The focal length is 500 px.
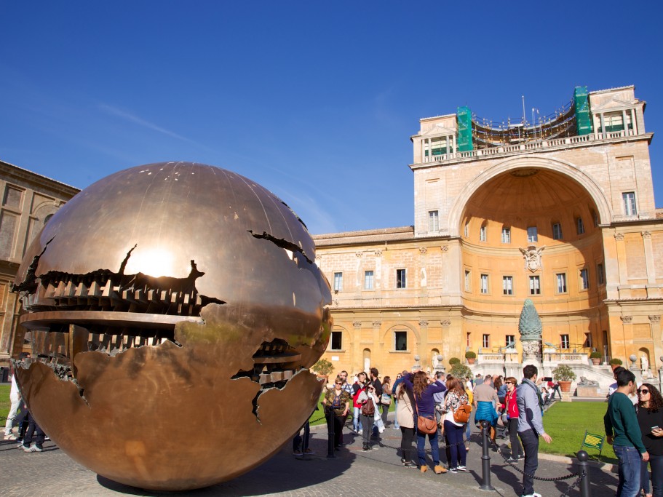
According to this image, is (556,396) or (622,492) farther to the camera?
(556,396)

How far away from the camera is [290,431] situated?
531 centimetres

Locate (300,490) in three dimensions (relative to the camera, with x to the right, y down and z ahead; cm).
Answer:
(-38, 300, 621)

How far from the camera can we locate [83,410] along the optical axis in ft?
15.0

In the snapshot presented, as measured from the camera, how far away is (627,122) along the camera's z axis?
1414 inches

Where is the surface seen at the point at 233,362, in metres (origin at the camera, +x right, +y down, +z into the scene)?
(-0.89, 1.04, 4.57)

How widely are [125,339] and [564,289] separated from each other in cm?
3964

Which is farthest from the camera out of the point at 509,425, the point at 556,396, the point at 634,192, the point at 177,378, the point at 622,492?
the point at 634,192

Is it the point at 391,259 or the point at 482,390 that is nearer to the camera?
the point at 482,390

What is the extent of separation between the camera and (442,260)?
38.0 m

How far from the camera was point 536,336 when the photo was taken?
110 feet

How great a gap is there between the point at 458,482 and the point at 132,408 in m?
5.55

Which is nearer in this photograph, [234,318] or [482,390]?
[234,318]

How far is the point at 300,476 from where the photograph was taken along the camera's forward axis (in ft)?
23.5

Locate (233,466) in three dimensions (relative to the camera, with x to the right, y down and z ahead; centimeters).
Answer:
(-95, 213, 490)

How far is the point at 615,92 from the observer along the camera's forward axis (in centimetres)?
3699

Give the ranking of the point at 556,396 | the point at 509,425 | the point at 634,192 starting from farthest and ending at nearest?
the point at 634,192 > the point at 556,396 > the point at 509,425

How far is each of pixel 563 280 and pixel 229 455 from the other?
39.2 m

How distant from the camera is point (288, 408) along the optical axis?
16.7 ft

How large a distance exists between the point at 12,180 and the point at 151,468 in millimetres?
32414

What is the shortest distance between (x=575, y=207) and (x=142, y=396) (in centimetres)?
3989

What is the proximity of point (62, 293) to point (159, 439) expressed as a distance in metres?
1.66

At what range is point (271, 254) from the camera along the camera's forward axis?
514 cm
